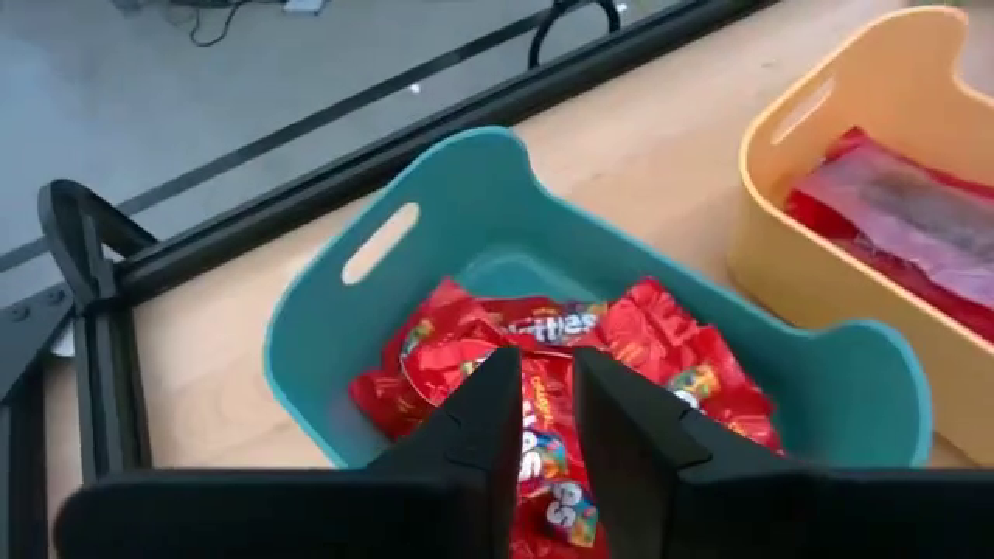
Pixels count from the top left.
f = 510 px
(1) What distance is the teal bin at [348, 295] from the robot's fingertips? Roughly is fine. Reply in plain English.
Solution: Measured from the fingertips, the teal bin at [348, 295] is 13 centimetres away.
